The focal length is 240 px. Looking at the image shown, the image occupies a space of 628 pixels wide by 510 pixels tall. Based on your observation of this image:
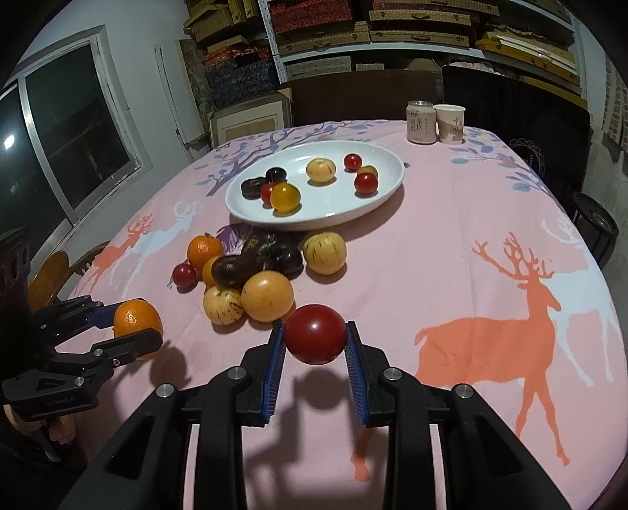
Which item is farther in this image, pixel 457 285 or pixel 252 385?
pixel 457 285

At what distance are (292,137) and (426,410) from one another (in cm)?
65.5

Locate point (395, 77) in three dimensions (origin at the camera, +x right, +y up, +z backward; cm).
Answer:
(42.1, 100.6, -93.1)

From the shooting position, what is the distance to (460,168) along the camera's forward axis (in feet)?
1.090

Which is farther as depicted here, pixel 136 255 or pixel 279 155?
pixel 279 155

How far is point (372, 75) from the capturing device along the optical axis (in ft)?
3.166

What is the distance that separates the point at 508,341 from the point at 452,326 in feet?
0.172

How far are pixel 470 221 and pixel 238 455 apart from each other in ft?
0.982

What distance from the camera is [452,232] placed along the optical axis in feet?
0.768

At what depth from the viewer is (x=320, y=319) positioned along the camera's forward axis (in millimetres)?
107

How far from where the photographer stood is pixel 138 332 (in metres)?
0.124

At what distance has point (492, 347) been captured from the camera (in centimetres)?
14.2

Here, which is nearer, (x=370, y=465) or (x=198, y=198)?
(x=370, y=465)

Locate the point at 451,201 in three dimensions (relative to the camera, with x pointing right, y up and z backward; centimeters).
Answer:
(17.9, 8.8, -27.5)

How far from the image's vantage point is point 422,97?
0.956 m

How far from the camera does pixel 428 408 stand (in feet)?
0.208

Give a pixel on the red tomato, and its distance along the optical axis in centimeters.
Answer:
(315,334), 10.4 centimeters

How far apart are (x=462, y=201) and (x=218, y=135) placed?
166.3 centimetres
